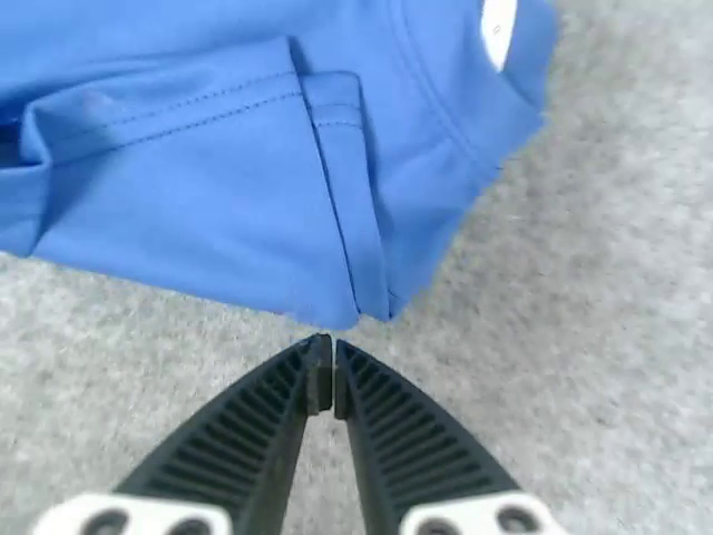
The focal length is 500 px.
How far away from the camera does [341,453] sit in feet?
0.632

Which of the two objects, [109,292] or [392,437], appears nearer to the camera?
[392,437]

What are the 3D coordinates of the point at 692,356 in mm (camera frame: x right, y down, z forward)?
(138, 37, 215)

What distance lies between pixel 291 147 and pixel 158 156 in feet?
0.122

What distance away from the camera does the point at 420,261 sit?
16.7 centimetres

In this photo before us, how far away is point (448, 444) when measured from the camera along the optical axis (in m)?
0.093

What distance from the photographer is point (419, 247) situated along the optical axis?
0.166m

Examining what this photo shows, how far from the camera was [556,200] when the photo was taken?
7.47 inches

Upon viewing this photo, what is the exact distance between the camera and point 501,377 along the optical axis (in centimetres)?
19.9

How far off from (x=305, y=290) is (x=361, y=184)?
1.47 inches

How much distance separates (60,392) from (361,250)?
112mm

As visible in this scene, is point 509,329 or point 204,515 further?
point 509,329

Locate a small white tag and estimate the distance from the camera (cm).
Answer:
(498,27), 15.0 cm

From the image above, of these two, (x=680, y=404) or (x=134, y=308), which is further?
(x=680, y=404)

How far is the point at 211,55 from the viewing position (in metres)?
0.142

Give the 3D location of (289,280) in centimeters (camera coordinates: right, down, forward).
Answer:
(-2.5, 0.4, 15.7)

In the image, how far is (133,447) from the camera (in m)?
0.177

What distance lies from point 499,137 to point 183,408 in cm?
14.2
